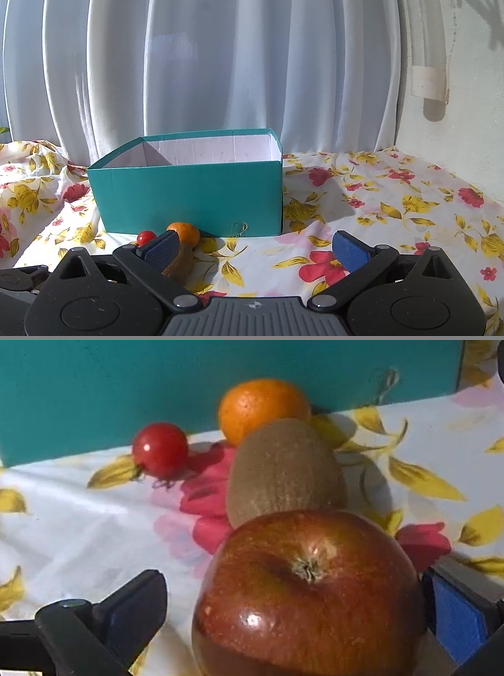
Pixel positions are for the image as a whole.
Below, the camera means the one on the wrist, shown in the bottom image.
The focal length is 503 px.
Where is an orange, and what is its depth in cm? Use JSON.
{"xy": [265, 410], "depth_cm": 23.4}
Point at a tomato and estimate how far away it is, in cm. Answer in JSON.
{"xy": [160, 447], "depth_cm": 23.4}
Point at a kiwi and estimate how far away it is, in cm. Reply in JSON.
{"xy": [285, 473], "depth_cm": 18.8}
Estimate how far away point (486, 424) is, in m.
0.275
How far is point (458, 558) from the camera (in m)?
0.197
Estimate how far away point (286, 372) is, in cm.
26.4
